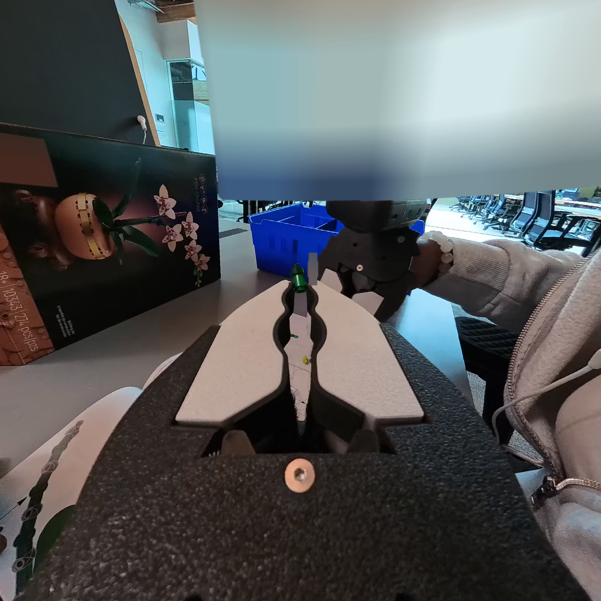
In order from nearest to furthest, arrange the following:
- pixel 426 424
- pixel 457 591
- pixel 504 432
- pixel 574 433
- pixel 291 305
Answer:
pixel 457 591
pixel 426 424
pixel 291 305
pixel 574 433
pixel 504 432

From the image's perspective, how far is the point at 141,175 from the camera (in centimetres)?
27.3

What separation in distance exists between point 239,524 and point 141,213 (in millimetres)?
324

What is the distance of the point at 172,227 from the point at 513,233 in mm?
5201

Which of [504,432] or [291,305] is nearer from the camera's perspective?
[291,305]

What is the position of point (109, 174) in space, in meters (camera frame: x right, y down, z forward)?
(-0.186, -0.123, 0.246)

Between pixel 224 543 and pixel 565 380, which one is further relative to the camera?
pixel 565 380

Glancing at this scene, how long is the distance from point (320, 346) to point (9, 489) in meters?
0.199

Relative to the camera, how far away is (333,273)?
250 mm

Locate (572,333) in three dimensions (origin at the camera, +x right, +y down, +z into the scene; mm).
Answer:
(196, 24, 182)

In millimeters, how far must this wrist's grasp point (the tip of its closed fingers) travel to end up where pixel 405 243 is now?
123

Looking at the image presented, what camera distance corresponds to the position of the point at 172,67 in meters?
4.565

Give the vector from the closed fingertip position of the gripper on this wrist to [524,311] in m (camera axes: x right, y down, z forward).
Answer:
(0.235, 0.021, 0.121)

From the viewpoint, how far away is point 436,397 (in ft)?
0.225

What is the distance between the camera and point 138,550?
41mm

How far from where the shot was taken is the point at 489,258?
0.836 feet

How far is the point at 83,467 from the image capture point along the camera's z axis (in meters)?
0.153

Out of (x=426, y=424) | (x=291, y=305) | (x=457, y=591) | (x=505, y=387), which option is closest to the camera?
(x=457, y=591)

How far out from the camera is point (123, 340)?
271 mm

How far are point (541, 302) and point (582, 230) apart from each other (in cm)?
448.6

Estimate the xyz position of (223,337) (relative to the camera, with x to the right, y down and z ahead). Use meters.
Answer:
(-0.027, 0.013, 0.090)

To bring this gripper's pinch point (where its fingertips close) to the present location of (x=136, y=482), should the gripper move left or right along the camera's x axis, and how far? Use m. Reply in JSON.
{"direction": "left", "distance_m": 0.034}

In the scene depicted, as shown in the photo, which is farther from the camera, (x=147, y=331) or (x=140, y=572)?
(x=147, y=331)

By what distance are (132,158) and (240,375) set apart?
294 mm

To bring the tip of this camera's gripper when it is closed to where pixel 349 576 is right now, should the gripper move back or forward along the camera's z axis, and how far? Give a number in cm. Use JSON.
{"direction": "back", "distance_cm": 10.6}

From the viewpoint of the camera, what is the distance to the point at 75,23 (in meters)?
0.303

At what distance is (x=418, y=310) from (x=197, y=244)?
13.77 inches
